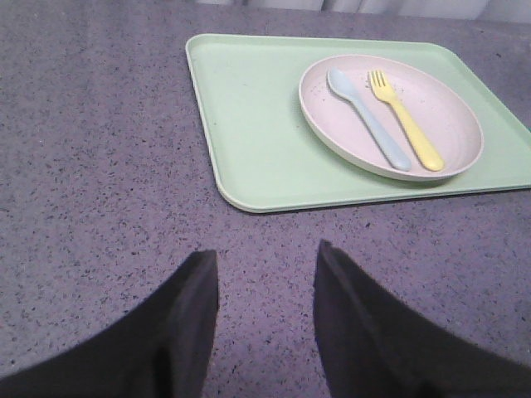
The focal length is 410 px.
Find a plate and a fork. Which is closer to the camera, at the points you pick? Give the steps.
Plate: pixel (445, 118), depth ≈ 46.7 cm
Fork: pixel (426, 152), depth ≈ 41.4 cm
Depths: 41.4 < 46.7
Answer: fork
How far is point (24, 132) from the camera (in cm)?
35.2
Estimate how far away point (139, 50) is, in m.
0.463
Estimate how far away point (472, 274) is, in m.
0.341
